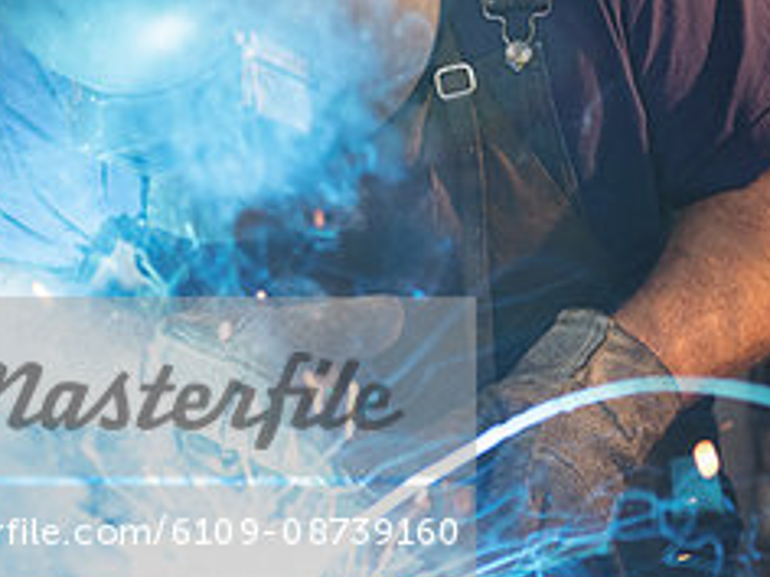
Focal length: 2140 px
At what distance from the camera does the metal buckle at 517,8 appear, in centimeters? Approximately 143.7 cm.
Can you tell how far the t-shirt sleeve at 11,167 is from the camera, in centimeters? Around 152.0 cm.
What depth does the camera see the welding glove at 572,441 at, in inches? It's about 52.9 in away.
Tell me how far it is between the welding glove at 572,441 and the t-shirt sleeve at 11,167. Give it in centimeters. About 45.7 cm apart.
